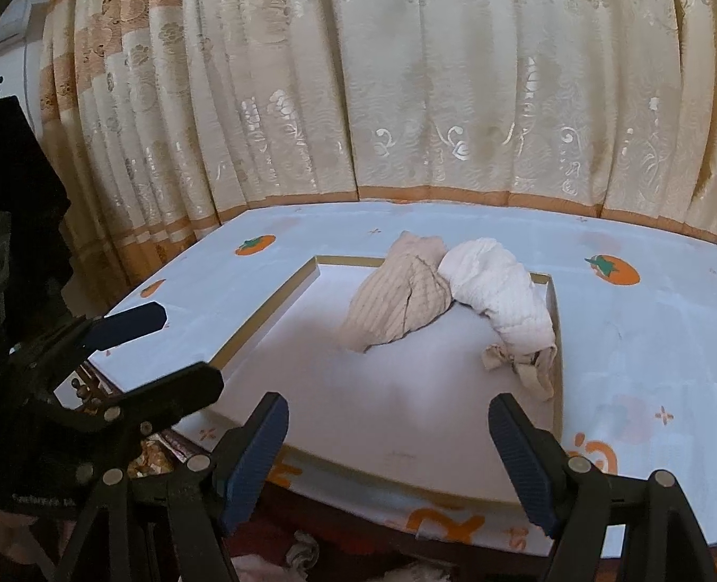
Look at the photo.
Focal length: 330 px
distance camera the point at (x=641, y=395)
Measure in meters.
I'd say 0.192 m.
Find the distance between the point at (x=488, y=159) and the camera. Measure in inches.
About 21.2 in.
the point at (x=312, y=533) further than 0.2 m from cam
yes
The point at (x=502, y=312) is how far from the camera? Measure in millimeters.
About 262 mm.
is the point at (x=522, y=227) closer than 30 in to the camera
yes
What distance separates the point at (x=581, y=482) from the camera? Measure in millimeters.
Its depth is about 55 mm.
